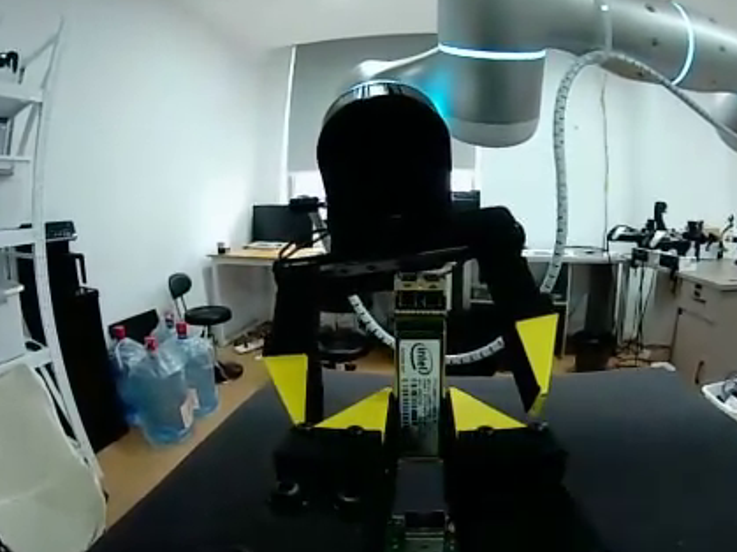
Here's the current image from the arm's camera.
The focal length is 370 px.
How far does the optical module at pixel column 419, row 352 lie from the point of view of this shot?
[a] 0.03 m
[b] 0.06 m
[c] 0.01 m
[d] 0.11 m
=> [d] 0.11 m
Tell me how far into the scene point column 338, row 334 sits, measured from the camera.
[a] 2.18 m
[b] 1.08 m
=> [a] 2.18 m
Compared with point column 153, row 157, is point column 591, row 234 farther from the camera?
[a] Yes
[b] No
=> [a] Yes
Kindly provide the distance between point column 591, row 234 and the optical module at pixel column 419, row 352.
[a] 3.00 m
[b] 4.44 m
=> [a] 3.00 m
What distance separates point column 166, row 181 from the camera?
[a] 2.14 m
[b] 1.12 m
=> [a] 2.14 m
